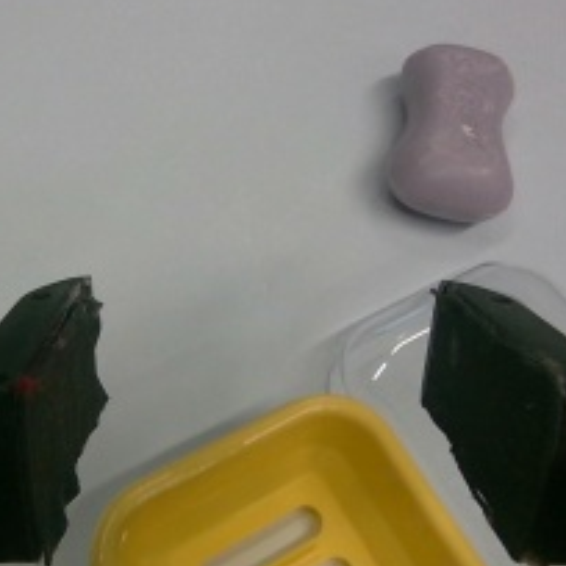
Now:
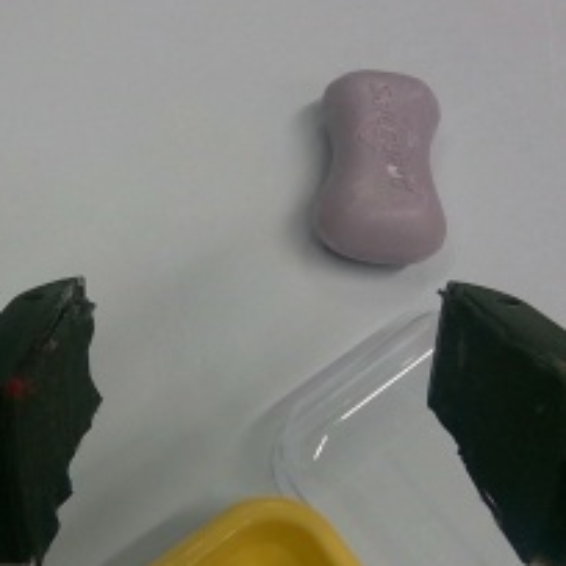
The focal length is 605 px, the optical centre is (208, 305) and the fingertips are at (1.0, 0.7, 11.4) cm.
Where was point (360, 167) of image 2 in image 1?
[436, 125]
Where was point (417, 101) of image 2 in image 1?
[494, 74]
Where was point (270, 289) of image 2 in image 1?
[338, 233]
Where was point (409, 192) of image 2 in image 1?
[481, 151]
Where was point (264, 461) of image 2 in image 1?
[321, 377]
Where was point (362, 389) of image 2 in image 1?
[411, 329]
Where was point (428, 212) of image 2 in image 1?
[498, 172]
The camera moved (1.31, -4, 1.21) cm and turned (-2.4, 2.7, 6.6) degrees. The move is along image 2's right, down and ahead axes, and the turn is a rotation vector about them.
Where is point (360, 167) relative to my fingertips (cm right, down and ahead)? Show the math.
Same point in image 1: (436, 125)
Lens distortion: small
With the camera's turn undone = (436, 125) rotated by (2.4, -2.7, -6.6) degrees = (384, 77)
Disparity in y = 77 - 167 = -90 px
Pixels from centre = 77 - 305 = -228 px
Depth = (focal length * move down - pixels from centre * move ahead) / disparity = (605 * (-4) - (-228) * 1.21) / (-90) = (-2420 - (-275.88)) / (-90) = -2144.12 / (-90) = 23.8 cm
Right of the camera = (x - centre x) * depth / focal length = (360 - 208) * 23.8 / 605 = 6.0 cm
Down from the camera = (y - centre y) * depth / focal length = (167 - 305) * 23.8 / 605 = -5.4 cm
Offset = (right, down, depth) - fingertips = (6.0, -5.4, 23.8) - (1.0, 0.7, 11.4) = (5.0, -6.1, 12.4) cm
Between the fingers? no
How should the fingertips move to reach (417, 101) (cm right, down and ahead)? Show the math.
Same point in image 1: (494, 74)
Lens distortion: small
With the camera's turn undone = (494, 74) rotated by (2.4, -2.7, -6.6) degrees = (435, 20)
Disparity in y = 20 - 101 = -81 px
Pixels from centre = 20 - 305 = -285 px
Depth = (focal length * move down - pixels from centre * move ahead) / disparity = (605 * (-4) - (-285) * 1.21) / (-81) = (-2420 - (-344.85)) / (-81) = -2075.15 / (-81) = 25.6 cm
Right of the camera = (x - centre x) * depth / focal length = (417 - 208) * 25.6 / 605 = 8.8 cm
Down from the camera = (y - centre y) * depth / focal length = (101 - 305) * 25.6 / 605 = -8.6 cm
Offset = (right, down, depth) - fingertips = (8.8, -8.6, 25.6) - (1.0, 0.7, 11.4) = (7.8, -9.3, 14.2) cm
Between the fingers? no
